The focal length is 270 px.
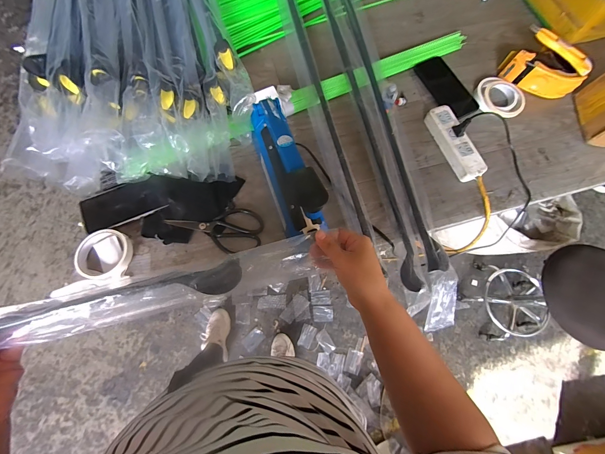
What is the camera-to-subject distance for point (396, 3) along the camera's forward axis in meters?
0.696

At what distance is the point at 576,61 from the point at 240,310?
1.263 metres

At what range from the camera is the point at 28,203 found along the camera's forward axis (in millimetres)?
1312

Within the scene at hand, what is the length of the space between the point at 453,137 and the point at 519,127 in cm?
17.7

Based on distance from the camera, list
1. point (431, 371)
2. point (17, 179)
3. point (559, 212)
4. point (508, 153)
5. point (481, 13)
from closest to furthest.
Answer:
point (431, 371), point (508, 153), point (481, 13), point (559, 212), point (17, 179)

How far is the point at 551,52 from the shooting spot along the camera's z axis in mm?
600

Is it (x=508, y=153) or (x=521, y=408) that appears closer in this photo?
(x=508, y=153)

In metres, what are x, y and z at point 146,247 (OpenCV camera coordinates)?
(-0.281, 0.037, 0.499)

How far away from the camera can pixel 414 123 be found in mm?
606

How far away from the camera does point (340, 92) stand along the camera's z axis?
60.0cm

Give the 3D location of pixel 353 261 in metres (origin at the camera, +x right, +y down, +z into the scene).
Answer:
(0.063, 0.043, 0.334)

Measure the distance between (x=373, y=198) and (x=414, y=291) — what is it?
192 mm

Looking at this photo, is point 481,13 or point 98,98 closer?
point 98,98

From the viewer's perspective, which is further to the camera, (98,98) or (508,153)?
(508,153)

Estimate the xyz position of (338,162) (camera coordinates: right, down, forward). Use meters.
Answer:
(0.072, -0.126, 0.542)

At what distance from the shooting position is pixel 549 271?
0.819 m

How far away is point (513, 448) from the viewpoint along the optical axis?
0.986 meters

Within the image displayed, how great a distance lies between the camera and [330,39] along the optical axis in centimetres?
64.2

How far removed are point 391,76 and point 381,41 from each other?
0.095 metres

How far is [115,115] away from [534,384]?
1586mm

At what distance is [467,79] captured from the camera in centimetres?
64.5

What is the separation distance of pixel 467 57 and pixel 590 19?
256mm

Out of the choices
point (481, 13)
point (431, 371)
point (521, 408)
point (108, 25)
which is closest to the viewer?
point (431, 371)
